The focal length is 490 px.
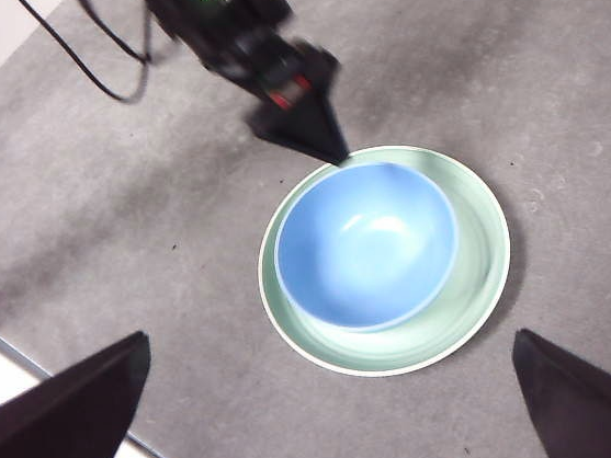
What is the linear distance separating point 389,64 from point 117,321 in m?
0.37

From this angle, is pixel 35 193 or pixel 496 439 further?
pixel 35 193

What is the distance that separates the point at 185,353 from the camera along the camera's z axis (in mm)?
425

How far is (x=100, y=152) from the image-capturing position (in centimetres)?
59.1

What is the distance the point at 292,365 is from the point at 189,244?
0.536 ft

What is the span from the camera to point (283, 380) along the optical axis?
38.7cm

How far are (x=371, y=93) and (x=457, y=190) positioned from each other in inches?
6.04

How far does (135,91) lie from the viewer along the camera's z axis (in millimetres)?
628

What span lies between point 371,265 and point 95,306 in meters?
0.27

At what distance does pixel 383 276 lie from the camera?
398 mm

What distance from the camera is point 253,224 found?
46.8 cm

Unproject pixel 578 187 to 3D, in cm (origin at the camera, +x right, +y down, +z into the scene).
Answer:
(21.5, -3.2, 38.1)

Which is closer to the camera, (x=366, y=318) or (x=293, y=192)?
(x=366, y=318)

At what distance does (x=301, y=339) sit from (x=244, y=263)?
10.3 centimetres

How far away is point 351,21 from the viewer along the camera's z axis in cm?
56.3

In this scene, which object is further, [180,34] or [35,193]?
[35,193]

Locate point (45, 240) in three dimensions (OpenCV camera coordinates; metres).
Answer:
(-0.277, 0.012, 0.548)

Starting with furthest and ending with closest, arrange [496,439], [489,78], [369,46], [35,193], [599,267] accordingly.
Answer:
[35,193] → [369,46] → [489,78] → [599,267] → [496,439]

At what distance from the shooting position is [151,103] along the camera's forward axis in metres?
0.60

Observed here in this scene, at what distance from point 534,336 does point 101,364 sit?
95 mm

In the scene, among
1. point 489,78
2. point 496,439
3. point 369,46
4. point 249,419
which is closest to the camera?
point 496,439

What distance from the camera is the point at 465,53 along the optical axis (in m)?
0.48

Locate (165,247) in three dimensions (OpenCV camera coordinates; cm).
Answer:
(-13.6, 1.8, 48.8)
